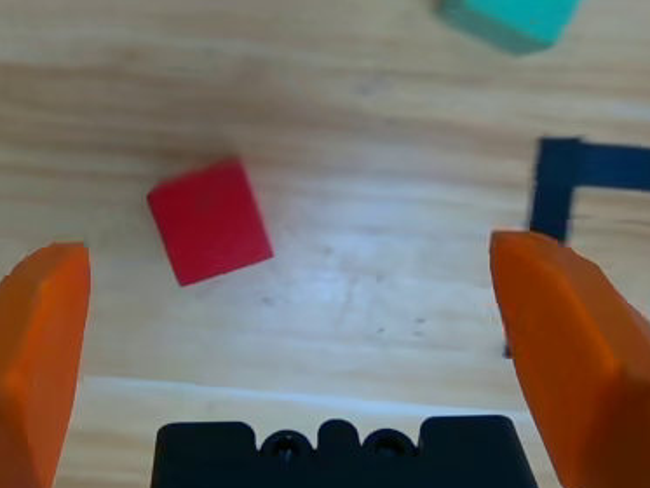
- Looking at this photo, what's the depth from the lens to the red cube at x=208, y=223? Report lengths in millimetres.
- 264 millimetres
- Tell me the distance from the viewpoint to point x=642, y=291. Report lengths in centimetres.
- 33.4 centimetres
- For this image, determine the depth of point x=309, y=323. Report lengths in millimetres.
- 320 millimetres
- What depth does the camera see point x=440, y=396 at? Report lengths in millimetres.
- 334 millimetres
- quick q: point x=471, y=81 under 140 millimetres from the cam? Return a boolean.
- false
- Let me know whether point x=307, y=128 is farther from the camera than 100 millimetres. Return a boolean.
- true
